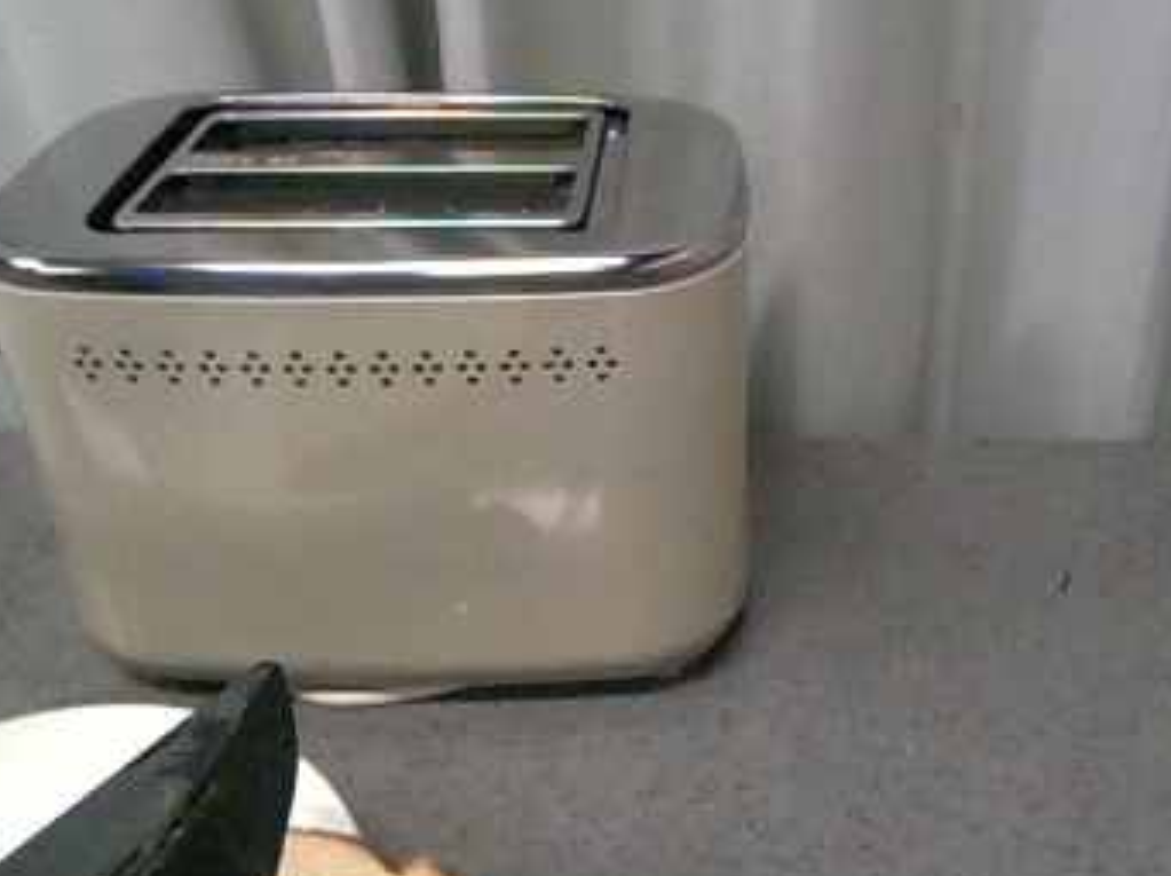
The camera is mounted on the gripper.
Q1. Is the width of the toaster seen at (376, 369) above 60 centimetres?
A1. No

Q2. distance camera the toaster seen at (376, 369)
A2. 42.1 centimetres

